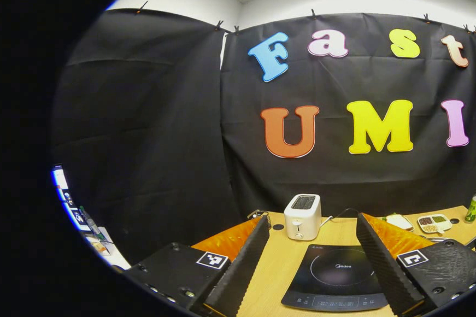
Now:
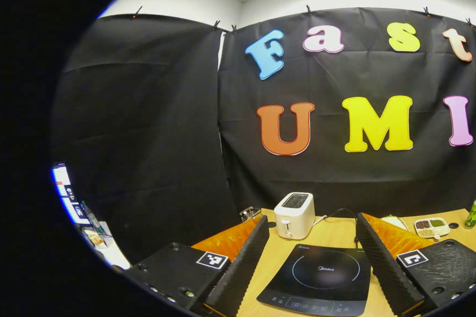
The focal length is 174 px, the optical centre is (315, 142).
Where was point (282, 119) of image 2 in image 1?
[286, 122]
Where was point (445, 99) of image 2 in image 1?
[442, 103]
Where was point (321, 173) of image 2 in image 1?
[325, 175]
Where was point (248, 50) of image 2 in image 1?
[251, 52]
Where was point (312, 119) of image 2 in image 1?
[316, 122]
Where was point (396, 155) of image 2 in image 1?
[397, 156]
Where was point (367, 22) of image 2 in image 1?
[370, 28]
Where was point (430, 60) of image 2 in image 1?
[429, 66]
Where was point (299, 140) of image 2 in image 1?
[303, 143]
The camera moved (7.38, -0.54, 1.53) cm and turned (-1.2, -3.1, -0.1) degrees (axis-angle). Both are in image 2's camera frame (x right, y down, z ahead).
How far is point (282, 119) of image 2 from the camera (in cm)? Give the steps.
Match in image 1: (286, 122)
Lens distortion: small
Without the rotation = (286, 122) rotated by (1.2, 3.1, 0.1) degrees = (296, 118)
Disparity in x = 296 - 282 = 14 px
Pixels from centre = 296 - 315 = -19 px
Depth = (focal length * move right - pixels from centre * move ahead) / disparity = (174 * 7.38 - (-19) * 1.53) / 14 = (1284.12 - (-29.07)) / 14 = 1313.19 / 14 = 93.8 cm
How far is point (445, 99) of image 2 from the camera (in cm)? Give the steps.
Match in image 1: (442, 103)
Lens distortion: too large to triangulate
Estimated depth ~ 72.0 cm
